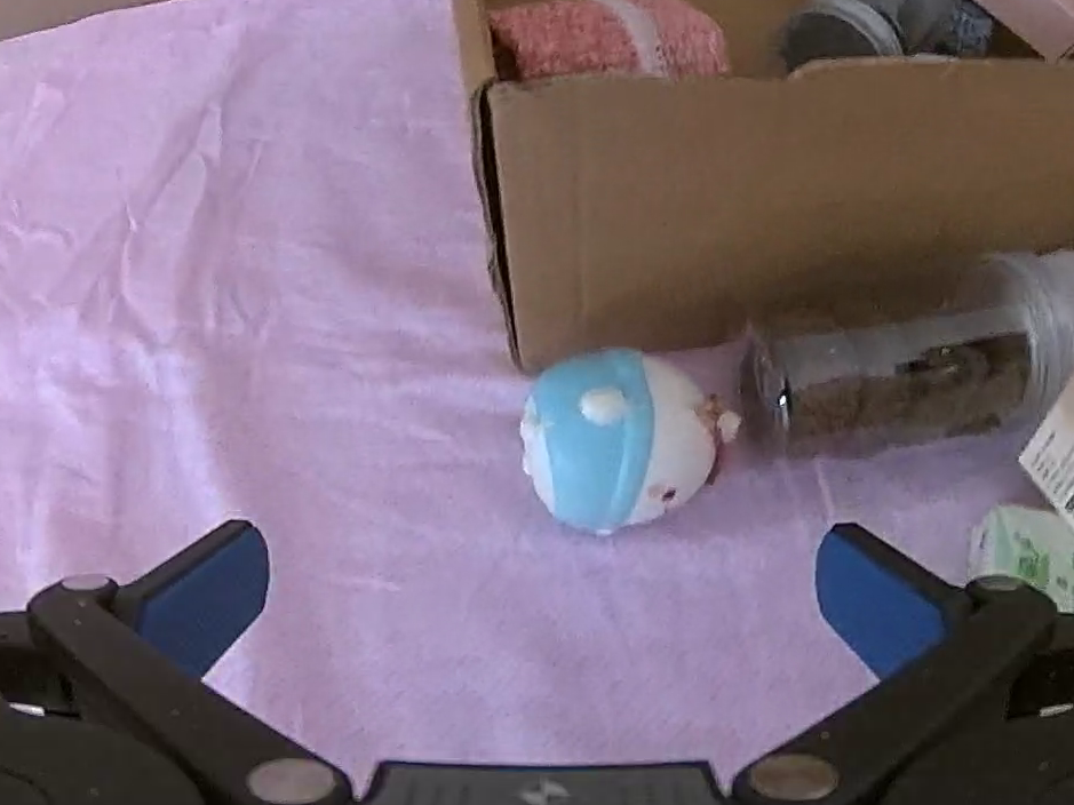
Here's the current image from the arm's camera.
### Is the smooth egg-shaped toy at x=617, y=441 too wide for fingers limited to a 11 centimeters opening? True or false?
False

### To get the cardboard box at x=840, y=201 over to the fuzzy coral roll at x=611, y=36, would it have to move closer to the camera or farther from the camera?
Farther

### What should the robot do to move the cardboard box at x=840, y=201 to where the smooth egg-shaped toy at x=617, y=441 is? Give the distances along the camera's left/right, up/down and forward/back.
5.7 centimeters to the left, 5.7 centimeters down and 0.9 centimeters back

### Down or up: in the picture, where is the cardboard box at x=840, y=201 compared with the fuzzy coral roll at x=611, y=36?
Down

### Imagine someone sliding the fuzzy coral roll at x=611, y=36 over to the jar at x=862, y=18. Right or left, in the image?
Right

### The jar at x=862, y=18 stays where it is. Does the smooth egg-shaped toy at x=617, y=441 need to move up or down in the image to get there?
Up

